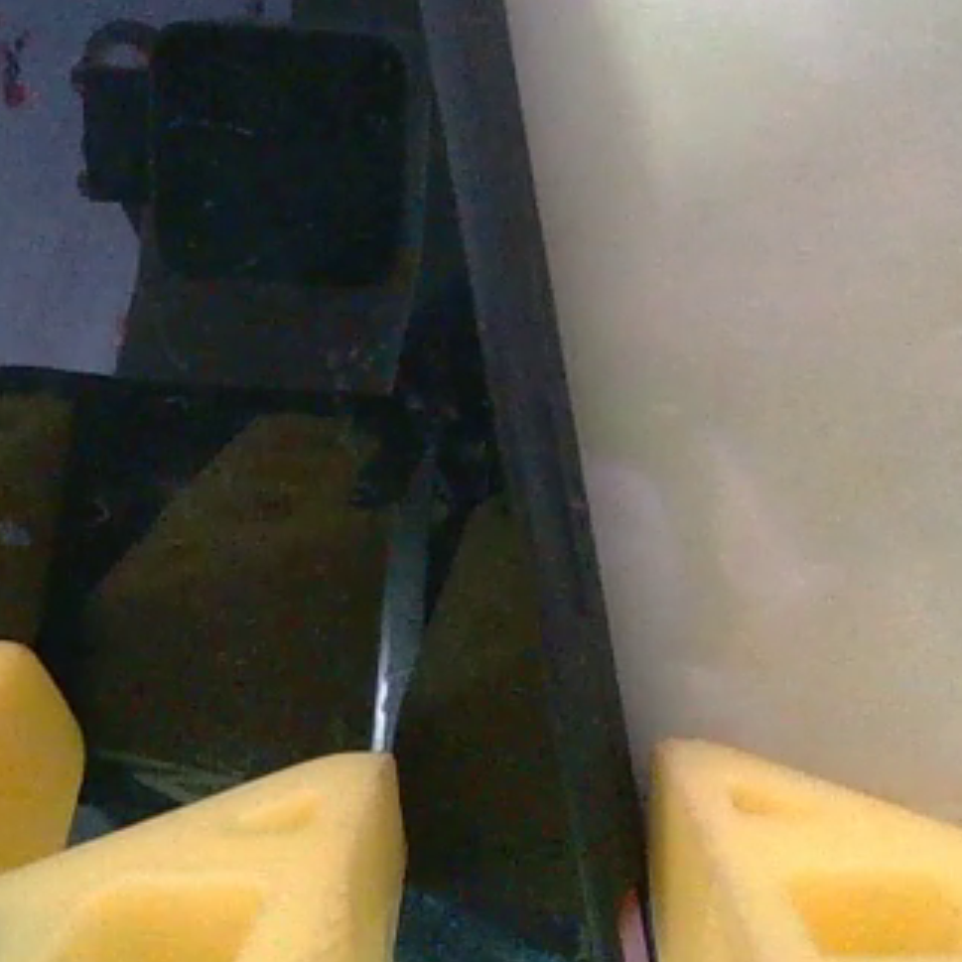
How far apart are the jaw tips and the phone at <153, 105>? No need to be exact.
around 6 centimetres
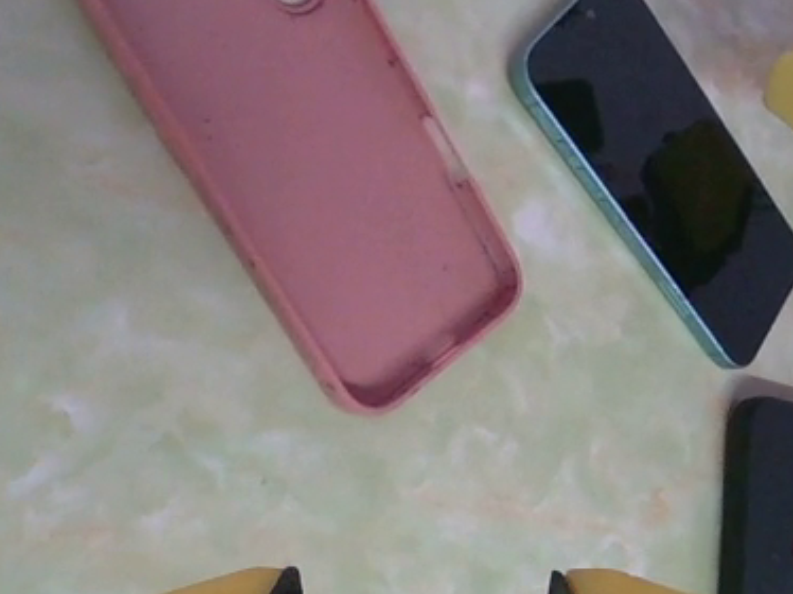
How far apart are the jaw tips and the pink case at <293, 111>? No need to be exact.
around 17 centimetres
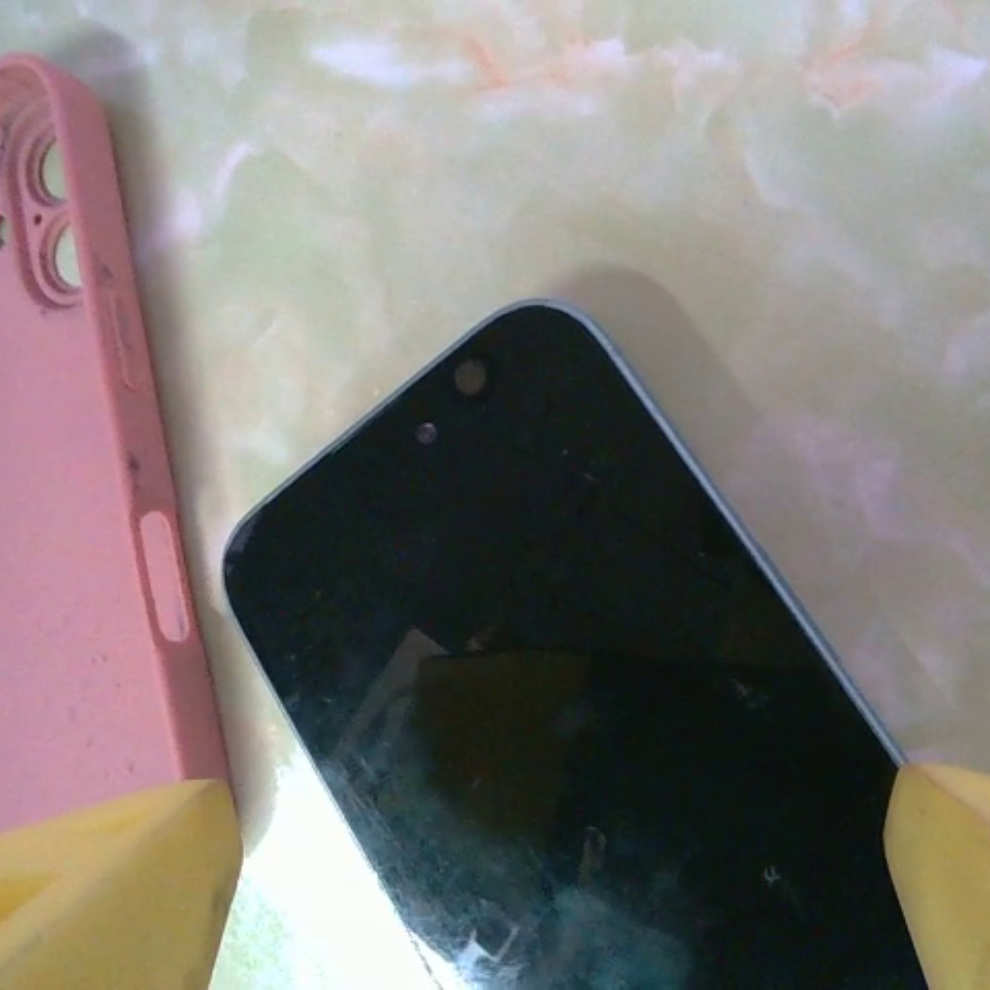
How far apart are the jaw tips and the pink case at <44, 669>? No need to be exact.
around 11 centimetres
